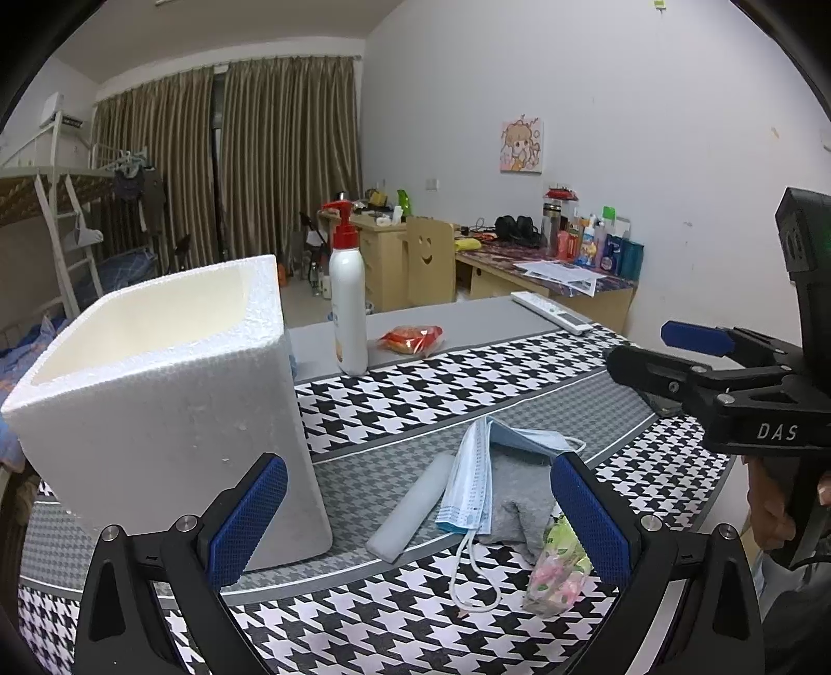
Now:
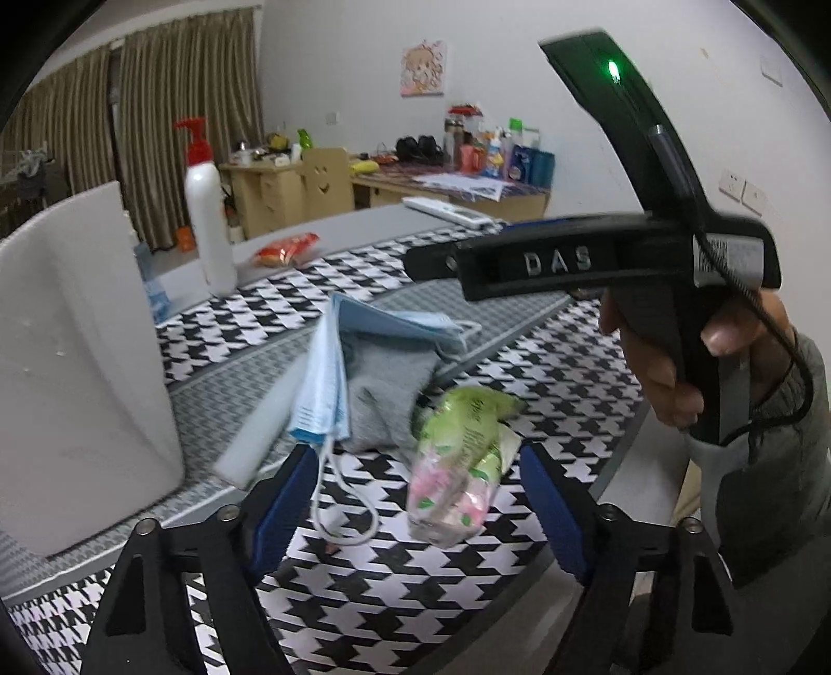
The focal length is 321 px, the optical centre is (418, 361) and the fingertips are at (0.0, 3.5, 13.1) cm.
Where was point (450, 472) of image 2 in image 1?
[563, 567]
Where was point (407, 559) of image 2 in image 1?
[517, 624]
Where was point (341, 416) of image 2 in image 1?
[484, 517]
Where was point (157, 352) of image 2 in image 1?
[302, 426]
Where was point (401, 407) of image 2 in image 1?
[541, 521]
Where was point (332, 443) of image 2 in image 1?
[473, 536]
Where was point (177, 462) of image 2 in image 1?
[328, 531]
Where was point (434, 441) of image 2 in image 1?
[557, 545]
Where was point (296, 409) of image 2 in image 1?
[445, 506]
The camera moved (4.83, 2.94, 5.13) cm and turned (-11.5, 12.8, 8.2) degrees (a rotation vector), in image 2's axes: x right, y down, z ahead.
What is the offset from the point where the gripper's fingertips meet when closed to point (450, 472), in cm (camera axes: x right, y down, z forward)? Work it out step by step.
Match in image 1: (563, 567)
Lens distortion: too large to triangulate
Estimated depth ≈ 12.7 cm
Right of the camera ≈ 1.3 cm
Down from the camera ≈ 4.6 cm
Offset = (right, down, depth) - fingertips = (1.3, 4.6, 12.7) - (0.0, 3.5, 13.1) = (1.3, 1.1, -0.4) cm
Between the fingers? yes
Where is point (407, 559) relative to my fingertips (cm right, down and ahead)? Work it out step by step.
Match in image 1: (517, 624)
Lens distortion: too large to triangulate
Estimated depth ≈ 12.3 cm
Right of the camera ≈ -0.5 cm
Down from the camera ≈ 8.8 cm
Offset = (right, down, depth) - fingertips = (-0.5, 8.8, 12.3) - (0.0, 3.5, 13.1) = (-0.5, 5.3, -0.8) cm
Between the fingers? no
